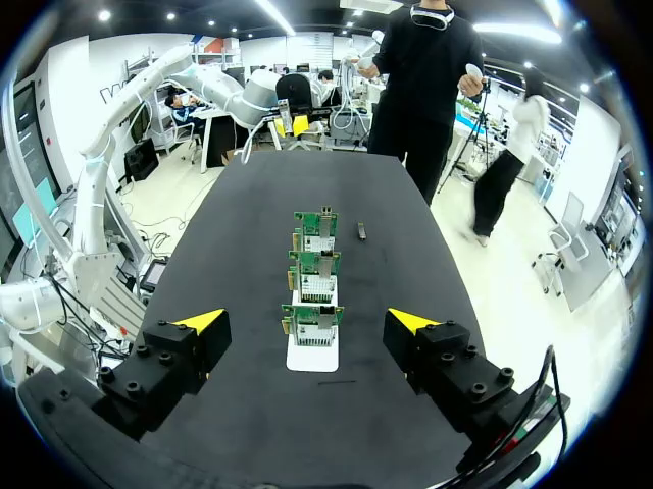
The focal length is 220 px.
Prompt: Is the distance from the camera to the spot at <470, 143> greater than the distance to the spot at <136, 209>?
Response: yes

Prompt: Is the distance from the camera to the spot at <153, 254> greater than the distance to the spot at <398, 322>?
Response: yes

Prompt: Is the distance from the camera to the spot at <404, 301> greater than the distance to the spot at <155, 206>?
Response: no

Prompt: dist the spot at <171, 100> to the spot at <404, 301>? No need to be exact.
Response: The estimated distance from the spot at <404, 301> to the spot at <171, 100> is 339 cm.

